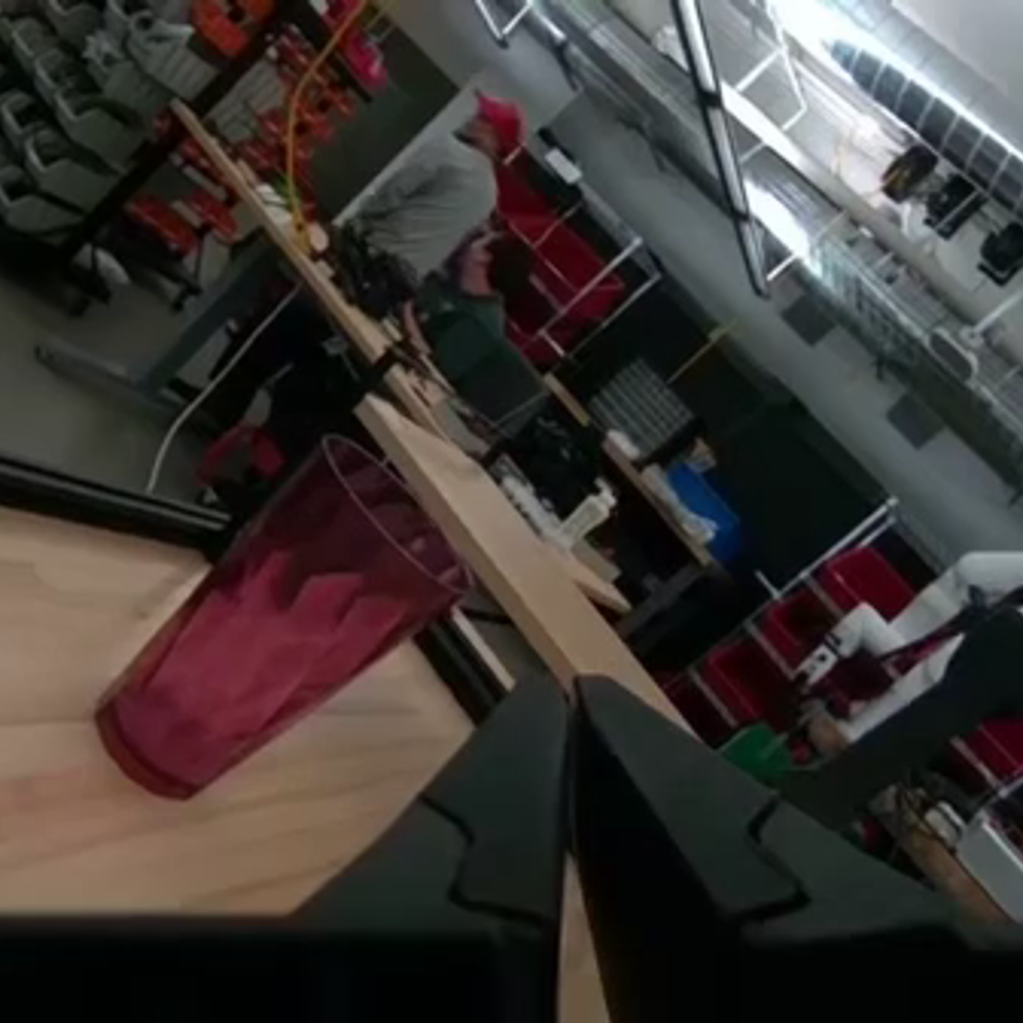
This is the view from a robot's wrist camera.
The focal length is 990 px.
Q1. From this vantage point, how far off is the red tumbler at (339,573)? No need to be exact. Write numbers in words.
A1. Thirty-nine centimetres.

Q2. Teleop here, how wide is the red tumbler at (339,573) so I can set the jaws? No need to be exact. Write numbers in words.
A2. Seven centimetres.

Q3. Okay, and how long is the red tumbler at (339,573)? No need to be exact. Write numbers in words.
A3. Seventeen centimetres.

